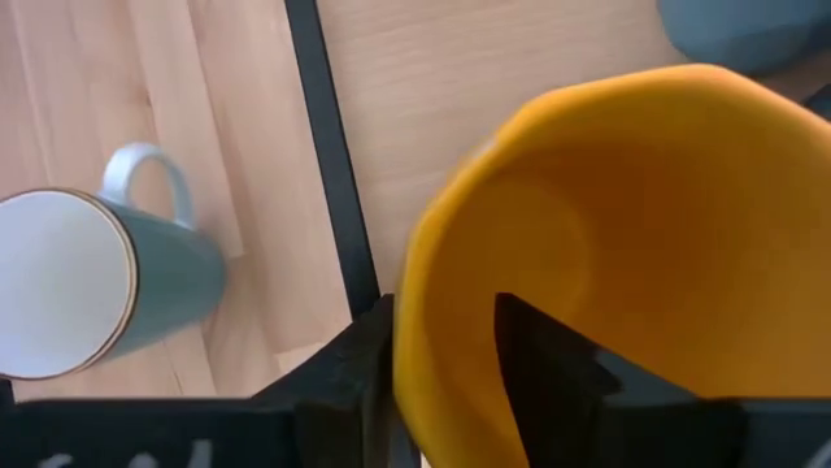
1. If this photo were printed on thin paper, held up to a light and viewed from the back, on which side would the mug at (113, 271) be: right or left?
Right
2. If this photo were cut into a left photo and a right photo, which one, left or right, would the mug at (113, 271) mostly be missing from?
Right
